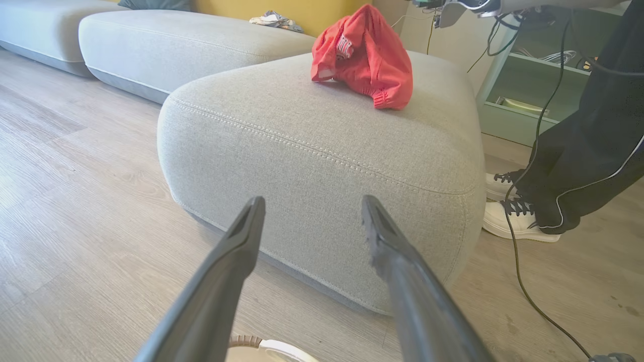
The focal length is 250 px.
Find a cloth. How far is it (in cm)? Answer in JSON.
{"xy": [271, 19], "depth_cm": 109.5}
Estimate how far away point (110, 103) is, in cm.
110.3
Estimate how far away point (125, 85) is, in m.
1.11
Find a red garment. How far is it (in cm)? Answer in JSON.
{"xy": [360, 57], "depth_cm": 37.6}
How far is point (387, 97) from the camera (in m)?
0.37
